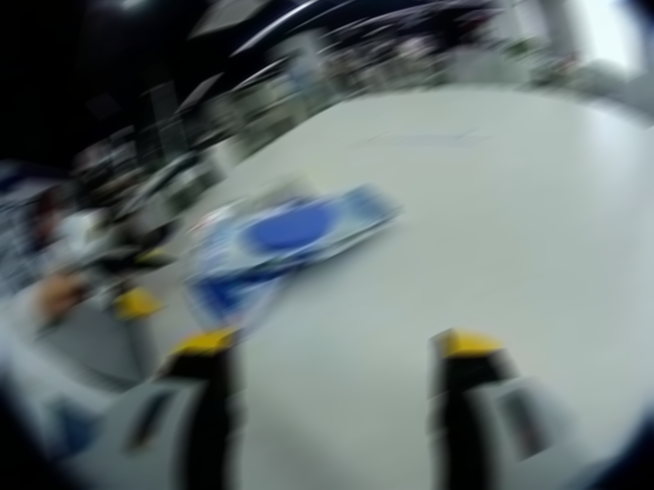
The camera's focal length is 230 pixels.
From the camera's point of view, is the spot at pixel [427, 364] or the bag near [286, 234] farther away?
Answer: the bag near [286, 234]
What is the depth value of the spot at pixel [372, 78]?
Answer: around 290.7 centimetres
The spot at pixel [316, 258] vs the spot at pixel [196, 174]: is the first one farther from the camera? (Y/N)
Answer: N
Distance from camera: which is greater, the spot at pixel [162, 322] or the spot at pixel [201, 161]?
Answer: the spot at pixel [201, 161]
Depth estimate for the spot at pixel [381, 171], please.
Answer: around 34.9 centimetres
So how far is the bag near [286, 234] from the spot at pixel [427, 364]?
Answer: around 18.2 centimetres
